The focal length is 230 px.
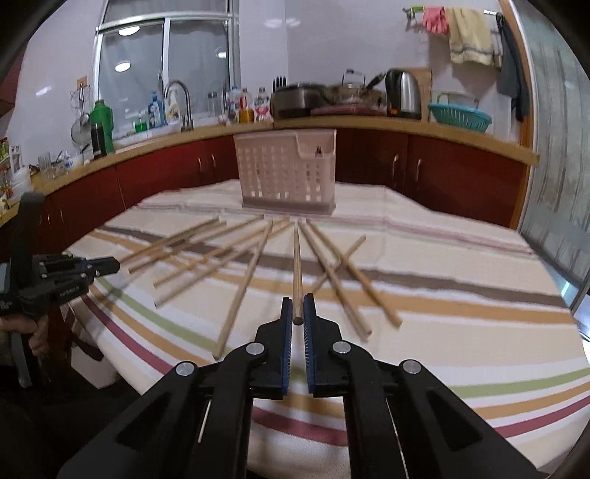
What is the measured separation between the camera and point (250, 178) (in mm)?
408

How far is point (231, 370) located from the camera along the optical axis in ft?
0.221

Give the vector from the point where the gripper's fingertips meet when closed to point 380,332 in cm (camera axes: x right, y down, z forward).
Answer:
(7.2, 3.6, 4.7)

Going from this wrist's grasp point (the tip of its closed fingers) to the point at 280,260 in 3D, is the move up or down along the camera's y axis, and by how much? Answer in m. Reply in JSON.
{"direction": "up", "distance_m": 0.022}

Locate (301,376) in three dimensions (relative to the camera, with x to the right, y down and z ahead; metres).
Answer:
(0.004, 0.094, 0.148)

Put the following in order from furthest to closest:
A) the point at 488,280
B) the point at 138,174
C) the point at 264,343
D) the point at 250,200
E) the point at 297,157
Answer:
the point at 138,174
the point at 250,200
the point at 297,157
the point at 488,280
the point at 264,343

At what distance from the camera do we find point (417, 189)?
2.035 feet

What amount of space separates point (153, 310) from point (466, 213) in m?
0.744

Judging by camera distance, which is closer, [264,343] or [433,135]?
[264,343]

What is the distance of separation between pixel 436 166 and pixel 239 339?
2.191 feet

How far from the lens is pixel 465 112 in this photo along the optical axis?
0.550 meters

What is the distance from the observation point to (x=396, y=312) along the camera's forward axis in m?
0.193

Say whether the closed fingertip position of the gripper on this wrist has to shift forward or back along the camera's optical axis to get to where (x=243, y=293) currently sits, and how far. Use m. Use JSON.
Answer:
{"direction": "forward", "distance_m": 0.099}

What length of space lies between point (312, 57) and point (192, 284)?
179.5 cm

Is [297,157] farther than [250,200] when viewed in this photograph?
No

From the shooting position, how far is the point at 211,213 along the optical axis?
1.414 feet

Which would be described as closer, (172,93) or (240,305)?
(240,305)

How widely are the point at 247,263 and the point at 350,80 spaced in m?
0.990

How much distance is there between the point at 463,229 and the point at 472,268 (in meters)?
0.131

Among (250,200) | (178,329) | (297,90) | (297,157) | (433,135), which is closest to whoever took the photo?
(178,329)

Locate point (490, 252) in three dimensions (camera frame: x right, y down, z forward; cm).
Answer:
(31.1, 0.6, 26.1)

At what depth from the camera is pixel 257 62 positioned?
1284 millimetres

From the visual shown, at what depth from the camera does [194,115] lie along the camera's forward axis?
1.322 meters

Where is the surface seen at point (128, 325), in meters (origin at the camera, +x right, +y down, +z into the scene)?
(-0.180, 0.083, 0.184)

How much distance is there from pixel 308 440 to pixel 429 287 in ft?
0.633

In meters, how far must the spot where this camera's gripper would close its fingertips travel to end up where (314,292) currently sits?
0.099

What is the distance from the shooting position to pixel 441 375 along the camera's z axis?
12.9 centimetres
